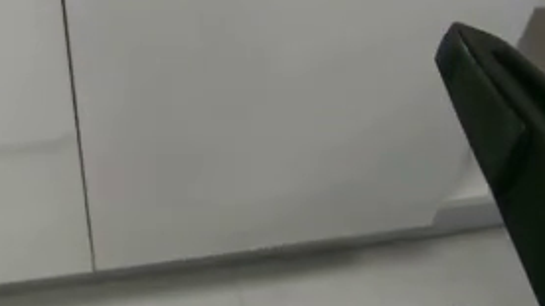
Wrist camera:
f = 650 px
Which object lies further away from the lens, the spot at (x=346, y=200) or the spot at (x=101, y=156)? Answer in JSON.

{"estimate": "spot at (x=346, y=200)"}

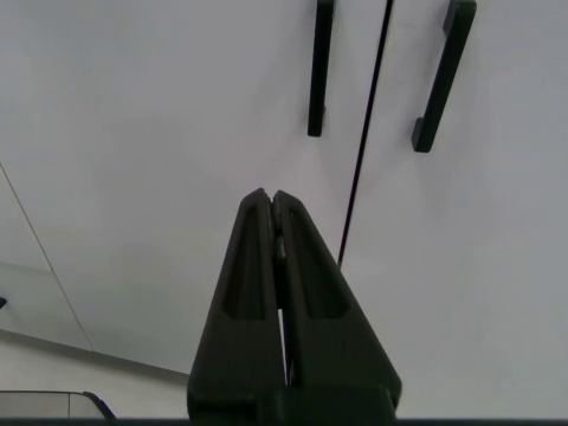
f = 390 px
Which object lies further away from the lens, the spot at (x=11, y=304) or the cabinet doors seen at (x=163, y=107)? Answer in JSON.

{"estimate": "spot at (x=11, y=304)"}

